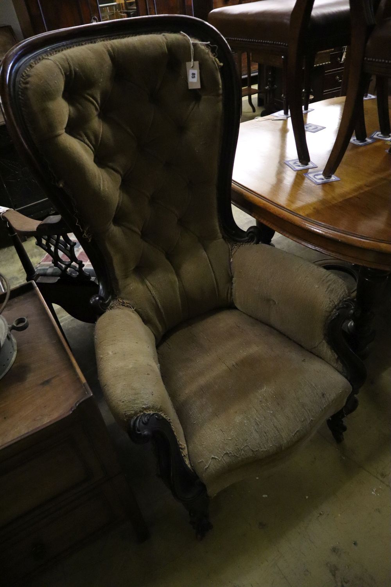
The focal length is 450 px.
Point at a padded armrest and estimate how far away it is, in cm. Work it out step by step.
Position in the image: (132, 370)
Edges: (106, 312), (187, 463)
Size in pixels = √((187 − 106)² + (463 − 312)²) = 171 px
Physical size ≈ 38.0 cm
Distance = focal length × physical size ÷ size in pixels = 450 × 38.0 ÷ 171 = 100.0 cm
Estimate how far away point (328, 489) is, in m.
1.244
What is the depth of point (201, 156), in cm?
117.6
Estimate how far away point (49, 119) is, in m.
0.923
